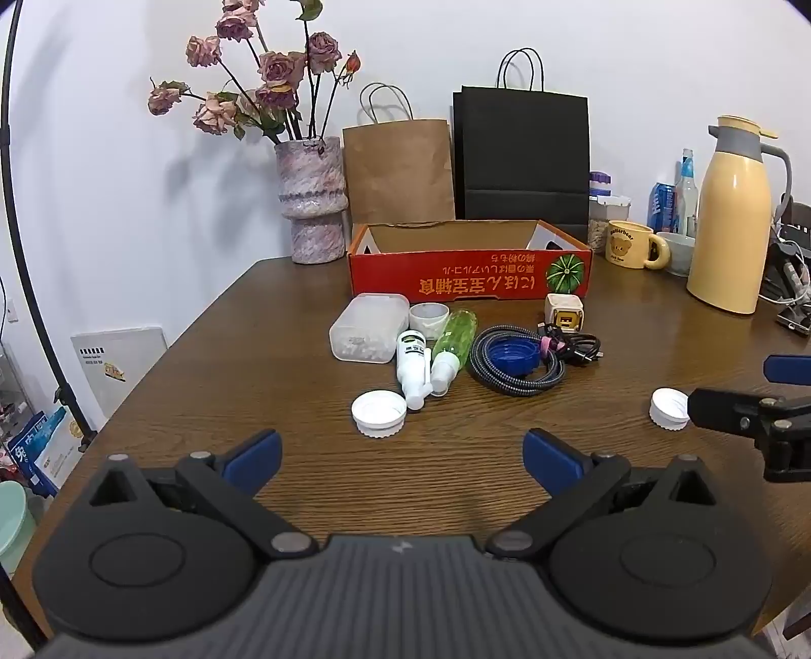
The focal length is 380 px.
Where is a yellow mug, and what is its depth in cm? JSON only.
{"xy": [629, 241], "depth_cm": 60.5}
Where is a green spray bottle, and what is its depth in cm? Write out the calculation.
Pixel: (451, 349)
Edge pixels: (434, 347), (467, 358)
Size in pixels = sqrt((467 - 434)^2 + (358 - 347)^2) = 35 px
Physical size: about 3.1 cm
Distance from the camera = focal length * physical size / size in pixels = 380 * 3.1 / 35 = 33.7 cm
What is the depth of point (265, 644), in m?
0.034
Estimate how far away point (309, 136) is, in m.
0.590
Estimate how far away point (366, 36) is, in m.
0.590
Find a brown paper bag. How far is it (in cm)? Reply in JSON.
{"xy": [395, 163], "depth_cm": 66.8}
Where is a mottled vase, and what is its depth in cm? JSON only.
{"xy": [310, 166], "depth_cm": 60.6}
